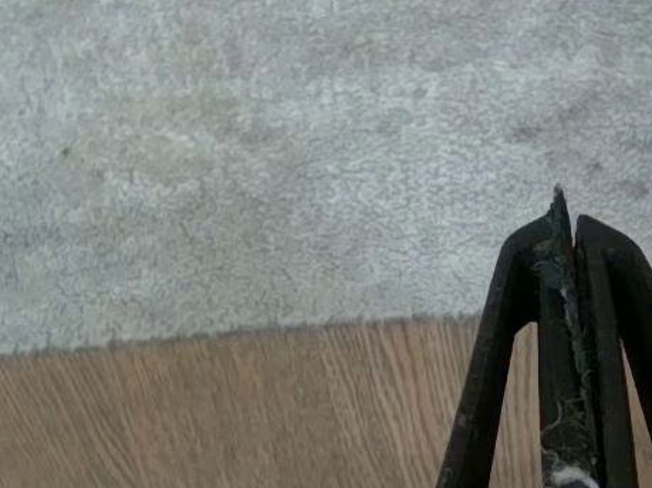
Operator: Depth of point (368, 385) from the viewer, in inches? Just the number.
Robot: 20.5
Operator: Compute the depth of point (16, 204) in camera coordinates. Report lengths in inches. Just the number.
Robot: 20.1
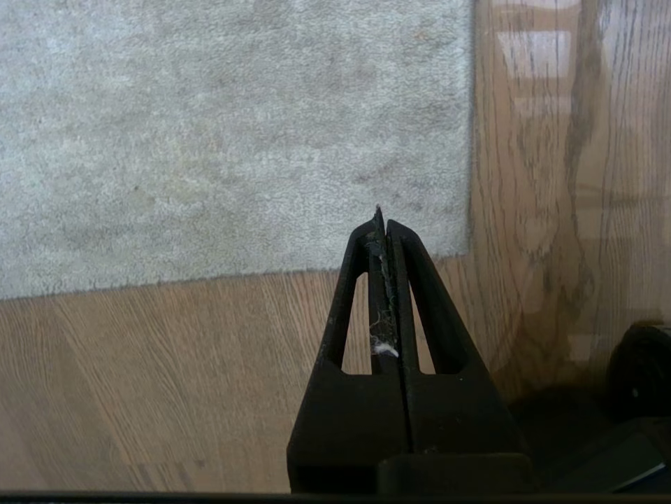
Operator: Depth of point (242, 286) from the viewer, in inches? Just the number.
Robot: 20.2
Operator: Compute the depth of point (12, 379) in camera coordinates. Report lengths in inches. Just the number.
Robot: 23.9
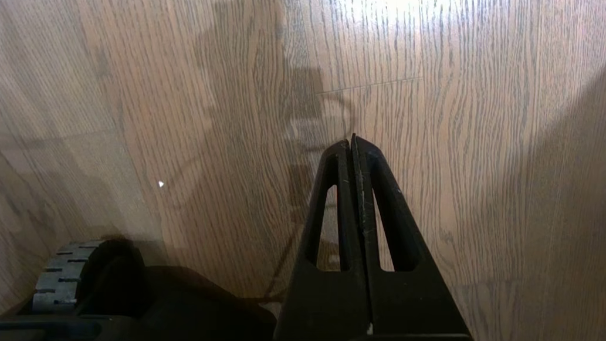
Operator: Depth of point (44, 47) from the viewer, in inches? Just the number.
Robot: 17.3
Operator: Compute the depth of point (10, 157) in camera coordinates. Report lengths in inches. Just the number.
Robot: 19.7
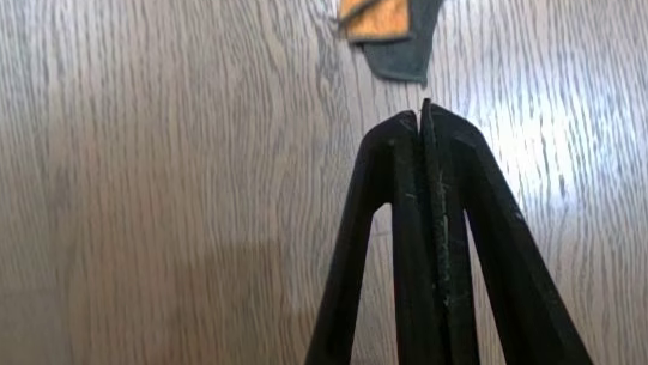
Operator: Depth of point (265, 189) from the viewer, in inches? Just the number.
Robot: 23.9
Operator: Compute the depth of point (85, 18) in camera coordinates. Report lengths in inches. Just the number.
Robot: 24.6
